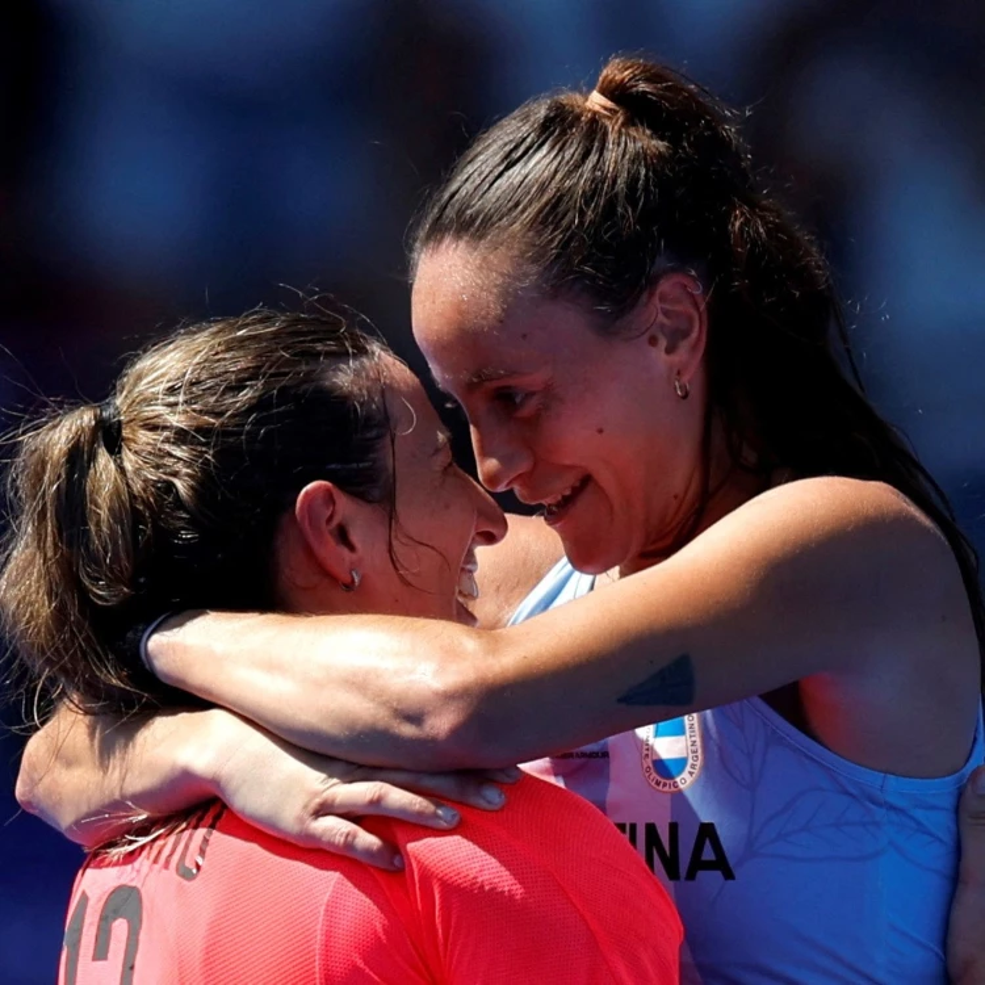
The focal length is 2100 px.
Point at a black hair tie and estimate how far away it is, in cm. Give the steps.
Position in the image: (110, 426)
Edges: (107, 399), (114, 457)
Apparent span = sqrt((114 - 107)^2 + (457 - 399)^2) = 58 px
Actual span: about 2.9 cm
Depth = focal length * actual span / apparent span = 2100 * 2.9 / 58 = 105.0 cm
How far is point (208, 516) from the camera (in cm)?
99.6
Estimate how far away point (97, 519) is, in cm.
101.3
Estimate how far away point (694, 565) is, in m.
0.993
